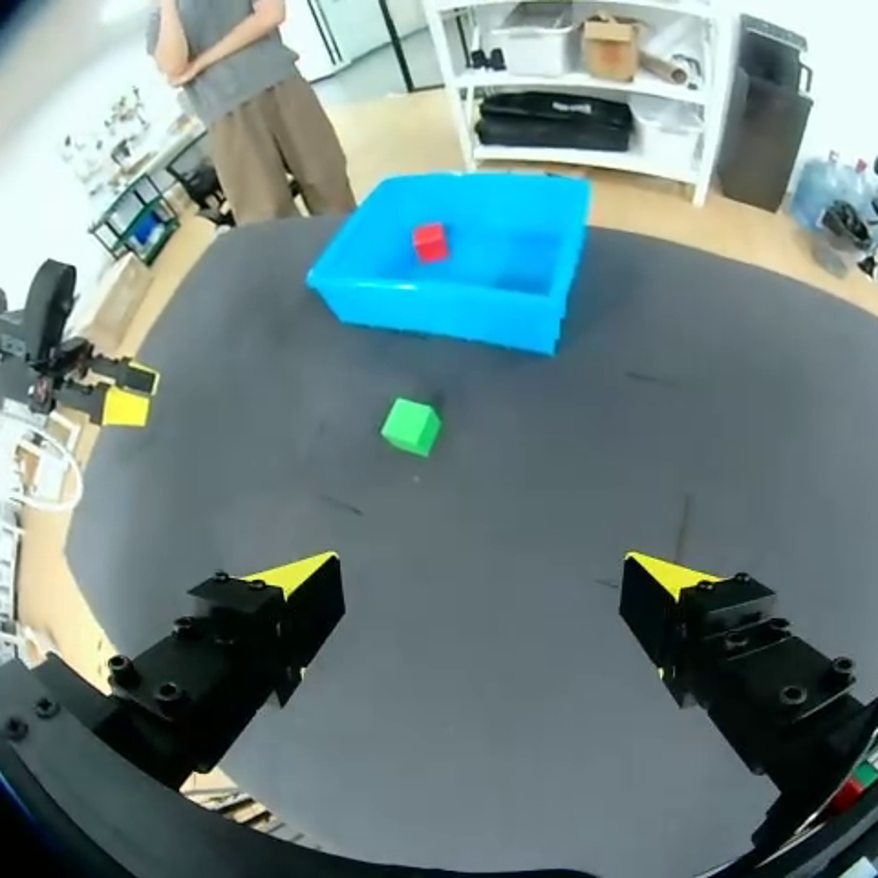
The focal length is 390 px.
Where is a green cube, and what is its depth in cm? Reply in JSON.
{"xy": [412, 425], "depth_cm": 27.7}
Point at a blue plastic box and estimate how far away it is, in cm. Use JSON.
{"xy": [513, 227], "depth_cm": 37.4}
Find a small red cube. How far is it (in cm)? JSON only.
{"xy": [432, 247], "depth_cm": 35.8}
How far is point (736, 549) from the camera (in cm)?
23.1
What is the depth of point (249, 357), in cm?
37.6
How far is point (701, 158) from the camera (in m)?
1.195
